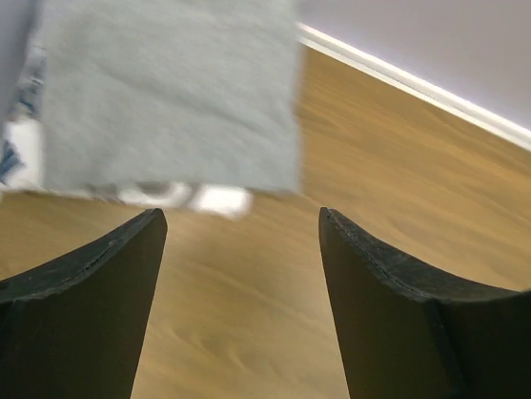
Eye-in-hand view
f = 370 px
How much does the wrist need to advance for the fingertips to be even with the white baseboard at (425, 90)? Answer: Around 254 millimetres forward.
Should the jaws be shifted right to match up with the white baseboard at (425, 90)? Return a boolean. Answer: True
